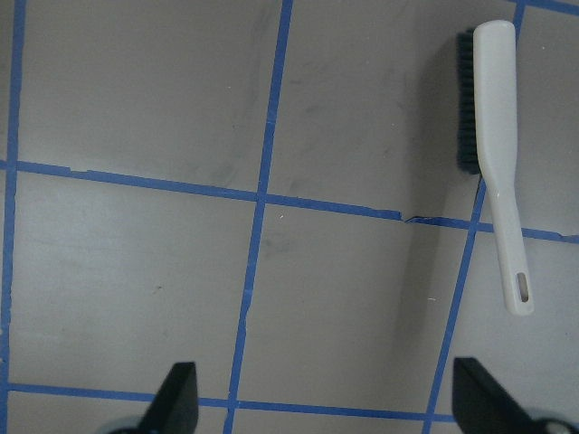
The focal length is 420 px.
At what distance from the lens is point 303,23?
410 millimetres

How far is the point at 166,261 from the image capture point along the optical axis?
0.439 metres

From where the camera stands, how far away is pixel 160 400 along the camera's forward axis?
0.117 m

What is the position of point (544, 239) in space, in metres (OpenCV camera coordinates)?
(0.286, 0.029, 0.479)

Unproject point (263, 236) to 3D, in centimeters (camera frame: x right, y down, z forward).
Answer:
(-3.3, 2.4, 44.5)

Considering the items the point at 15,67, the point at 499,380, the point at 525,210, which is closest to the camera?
the point at 15,67

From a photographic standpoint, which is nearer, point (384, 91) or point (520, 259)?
point (520, 259)

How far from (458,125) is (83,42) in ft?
1.254

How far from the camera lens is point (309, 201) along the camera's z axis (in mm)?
443

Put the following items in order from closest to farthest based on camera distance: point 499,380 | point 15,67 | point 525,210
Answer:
point 15,67
point 525,210
point 499,380

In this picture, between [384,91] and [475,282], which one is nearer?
[384,91]

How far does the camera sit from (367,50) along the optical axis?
16.56 inches

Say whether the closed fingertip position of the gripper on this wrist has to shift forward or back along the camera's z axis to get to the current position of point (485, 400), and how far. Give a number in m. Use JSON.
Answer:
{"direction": "back", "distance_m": 0.039}

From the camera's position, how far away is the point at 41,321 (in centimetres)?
43.7

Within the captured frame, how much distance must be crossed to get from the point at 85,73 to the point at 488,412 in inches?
16.67

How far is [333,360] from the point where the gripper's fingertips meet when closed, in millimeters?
340

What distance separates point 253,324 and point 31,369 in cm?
24.2

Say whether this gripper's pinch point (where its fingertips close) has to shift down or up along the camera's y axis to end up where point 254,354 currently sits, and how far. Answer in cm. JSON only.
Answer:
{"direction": "down", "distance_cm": 9.8}

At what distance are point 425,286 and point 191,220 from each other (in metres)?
0.270

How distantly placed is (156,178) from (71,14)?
0.554 feet

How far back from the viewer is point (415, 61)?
42.8cm

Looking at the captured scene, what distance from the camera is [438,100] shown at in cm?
43.7

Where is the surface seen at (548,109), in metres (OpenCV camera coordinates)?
(0.275, -0.113, 0.451)

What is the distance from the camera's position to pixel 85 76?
398 millimetres

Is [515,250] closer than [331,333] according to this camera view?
Yes

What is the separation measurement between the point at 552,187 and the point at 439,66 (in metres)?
0.190

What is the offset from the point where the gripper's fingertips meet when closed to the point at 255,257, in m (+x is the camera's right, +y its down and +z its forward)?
(-0.053, -0.014, 0.289)
